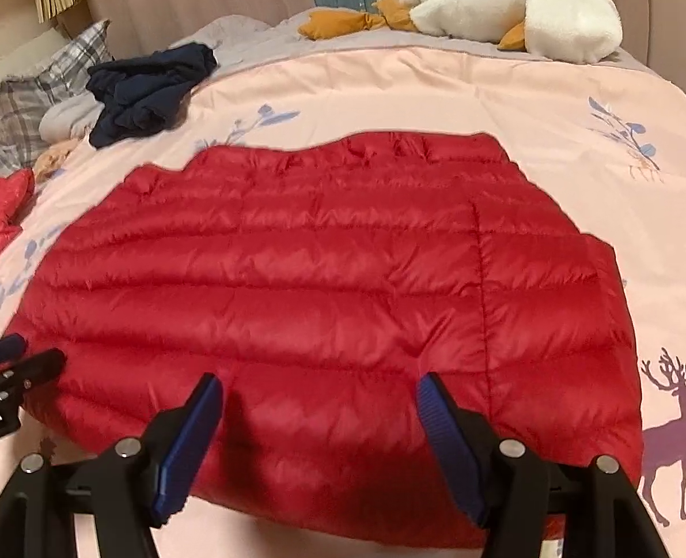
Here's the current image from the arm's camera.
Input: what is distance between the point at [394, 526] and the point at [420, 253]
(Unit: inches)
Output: ~4.6 inches
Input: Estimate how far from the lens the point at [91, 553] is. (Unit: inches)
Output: ~4.9 inches
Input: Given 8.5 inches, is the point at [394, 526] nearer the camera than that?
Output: yes
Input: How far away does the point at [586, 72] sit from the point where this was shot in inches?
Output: ~17.3 inches
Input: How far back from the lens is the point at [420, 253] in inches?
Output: ~6.2 inches
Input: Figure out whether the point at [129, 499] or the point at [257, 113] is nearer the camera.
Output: the point at [129, 499]
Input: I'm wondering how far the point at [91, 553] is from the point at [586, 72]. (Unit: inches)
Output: ~33.6 inches
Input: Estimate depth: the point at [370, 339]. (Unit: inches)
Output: ~5.5 inches
